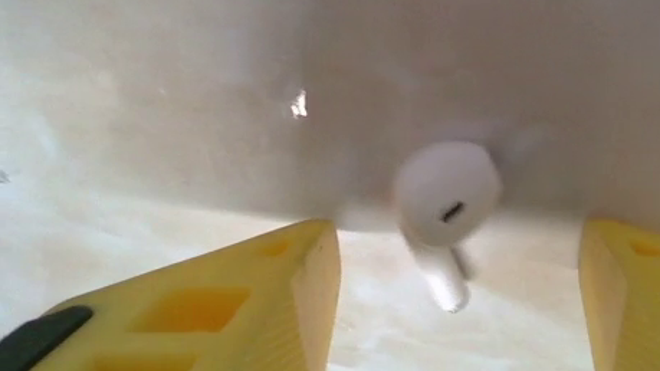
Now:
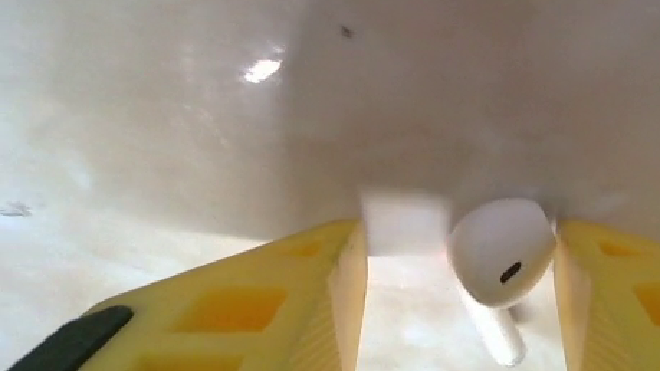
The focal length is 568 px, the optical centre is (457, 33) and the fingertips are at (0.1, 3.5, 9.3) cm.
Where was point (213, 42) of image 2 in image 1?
out of view
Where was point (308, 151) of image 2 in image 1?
[236, 100]
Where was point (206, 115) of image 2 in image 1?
[142, 72]
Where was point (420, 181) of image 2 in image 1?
[345, 125]
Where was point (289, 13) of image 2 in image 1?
out of view
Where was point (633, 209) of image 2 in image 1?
[558, 142]
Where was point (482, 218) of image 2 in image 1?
[421, 162]
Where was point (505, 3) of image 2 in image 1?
out of view
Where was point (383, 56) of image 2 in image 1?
out of view
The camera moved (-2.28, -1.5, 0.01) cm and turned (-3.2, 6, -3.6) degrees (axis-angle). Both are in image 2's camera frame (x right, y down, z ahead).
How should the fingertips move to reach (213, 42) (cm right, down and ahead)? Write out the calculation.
Match in image 1: out of view, so can't triangulate
Estimated depth ≈ 8.2 cm
Right of the camera = (x − centre x) × depth ÷ focal length = (213 − 457) × 8.2 ÷ 568 = -3.5 cm
Down from the camera = (y − centre y) × depth ÷ focal length = (42 − 33) × 8.2 ÷ 568 = 0.1 cm
Offset = (right, down, depth) − fingertips = (-3.5, 0.1, 8.2) − (0.1, 3.5, 9.3) = (-3.6, -3.4, -1.1) cm
Between the fingers? no
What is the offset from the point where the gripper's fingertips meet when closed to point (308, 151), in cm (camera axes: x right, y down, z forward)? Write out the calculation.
Match in image 1: (236, 100)
Lens distortion: small
Corrected for the turn = (236, 100) rotated by (3.2, -6, 3.6) degrees = (163, 54)
Shift in x = 163 − 308 = -145 px
Pixels from centre = 163 − 457 = -294 px
Depth = (focal length × move right − pixels from centre × move ahead) ÷ shift = (568 × (-2.28) − (-294) × 0.01) ÷ (-145) = (-1295.04 − (-2.94)) ÷ (-145) = -1292.1 ÷ (-145) = 8.9 cm
Right of the camera = (x − centre x) × depth ÷ focal length = (308 − 457) × 8.9 ÷ 568 = -2.3 cm
Down from the camera = (y − centre y) × depth ÷ focal length = (151 − 33) × 8.9 ÷ 568 = 1.8 cm
Offset = (right, down, depth) − fingertips = (-2.3, 1.8, 8.9) − (0.1, 3.5, 9.3) = (-2.4, -1.7, -0.4) cm
Between the fingers? maybe
